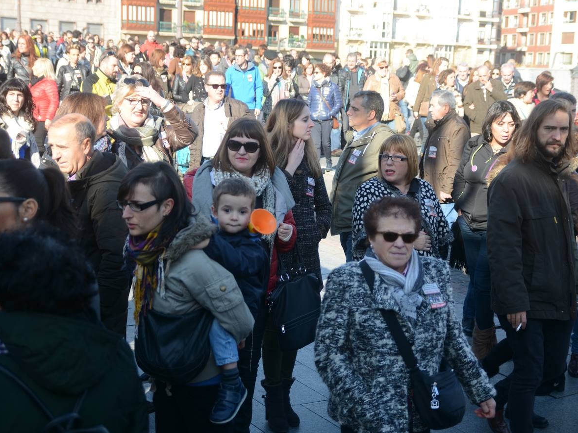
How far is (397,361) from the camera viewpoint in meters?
3.04

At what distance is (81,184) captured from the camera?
388 centimetres

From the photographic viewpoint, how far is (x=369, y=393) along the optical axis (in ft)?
9.88

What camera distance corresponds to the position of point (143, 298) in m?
3.14

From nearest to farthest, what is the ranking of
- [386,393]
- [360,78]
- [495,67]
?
[386,393] < [360,78] < [495,67]

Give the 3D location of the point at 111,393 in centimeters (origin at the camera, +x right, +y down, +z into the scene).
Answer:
(-52, 52, 203)

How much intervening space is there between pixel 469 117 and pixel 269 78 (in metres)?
5.29

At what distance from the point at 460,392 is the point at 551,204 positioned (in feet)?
4.83

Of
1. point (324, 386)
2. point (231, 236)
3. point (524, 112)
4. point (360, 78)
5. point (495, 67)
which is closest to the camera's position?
point (231, 236)

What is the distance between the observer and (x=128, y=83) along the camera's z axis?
5.51 meters

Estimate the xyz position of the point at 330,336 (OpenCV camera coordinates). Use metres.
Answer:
(0.18, 0.52, 3.06)

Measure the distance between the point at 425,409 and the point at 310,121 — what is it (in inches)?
95.1

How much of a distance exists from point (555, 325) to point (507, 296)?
0.40m

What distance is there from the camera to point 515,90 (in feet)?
36.6

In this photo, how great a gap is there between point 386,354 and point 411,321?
190mm

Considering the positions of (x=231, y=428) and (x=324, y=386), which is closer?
(x=231, y=428)

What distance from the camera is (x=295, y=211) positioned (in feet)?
15.4

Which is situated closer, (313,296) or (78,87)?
(313,296)

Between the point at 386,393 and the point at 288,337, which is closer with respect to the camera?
the point at 386,393

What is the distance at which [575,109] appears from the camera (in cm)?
804

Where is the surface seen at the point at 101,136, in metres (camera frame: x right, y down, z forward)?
(-1.36, -0.58, 5.06)

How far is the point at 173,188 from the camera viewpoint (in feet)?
10.3

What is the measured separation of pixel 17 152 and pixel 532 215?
461 centimetres
